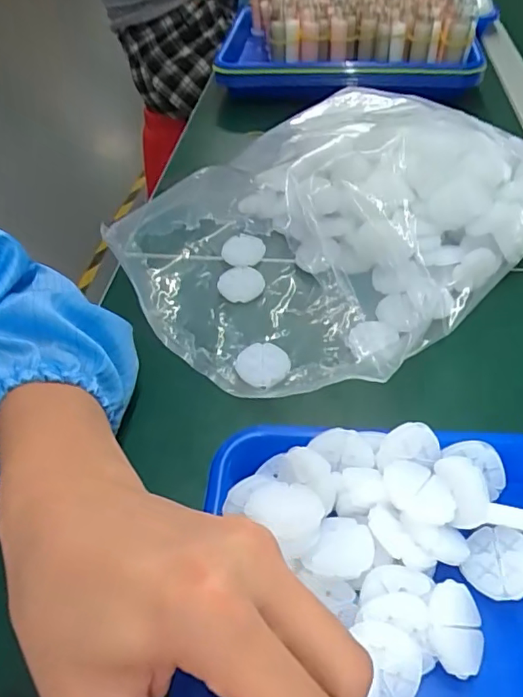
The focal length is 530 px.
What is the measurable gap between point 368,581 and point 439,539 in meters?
0.039

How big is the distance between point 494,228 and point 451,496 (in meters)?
0.242

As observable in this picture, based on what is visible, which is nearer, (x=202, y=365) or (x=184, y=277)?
(x=202, y=365)

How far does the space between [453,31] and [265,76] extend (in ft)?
0.795

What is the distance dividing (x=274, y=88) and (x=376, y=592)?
26.52 inches

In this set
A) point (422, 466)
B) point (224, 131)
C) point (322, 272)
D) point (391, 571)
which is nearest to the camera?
point (391, 571)

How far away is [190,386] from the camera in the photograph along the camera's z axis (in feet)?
1.227

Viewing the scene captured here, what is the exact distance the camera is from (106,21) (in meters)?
1.242

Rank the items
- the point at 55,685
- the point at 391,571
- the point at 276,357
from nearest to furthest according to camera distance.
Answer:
the point at 55,685 < the point at 391,571 < the point at 276,357

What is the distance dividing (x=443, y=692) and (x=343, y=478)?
10.1 cm

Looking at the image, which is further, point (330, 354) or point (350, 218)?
point (350, 218)

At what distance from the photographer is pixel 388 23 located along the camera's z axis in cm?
68.3

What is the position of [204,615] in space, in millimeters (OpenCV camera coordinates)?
(-15, 72, 142)

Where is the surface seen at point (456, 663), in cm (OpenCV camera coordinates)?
(8.3, 13.4, 22.4)

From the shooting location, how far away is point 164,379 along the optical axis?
1.268ft

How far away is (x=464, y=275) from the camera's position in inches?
15.75

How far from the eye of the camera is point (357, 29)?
69.7 centimetres

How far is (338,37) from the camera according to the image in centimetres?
70.0

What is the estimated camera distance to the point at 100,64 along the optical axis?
4.485 feet

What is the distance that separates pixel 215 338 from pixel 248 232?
0.464 ft

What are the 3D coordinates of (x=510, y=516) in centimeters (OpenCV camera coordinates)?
(12.0, 8.1, 25.4)

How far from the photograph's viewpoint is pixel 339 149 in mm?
422

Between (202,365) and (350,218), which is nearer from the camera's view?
(202,365)
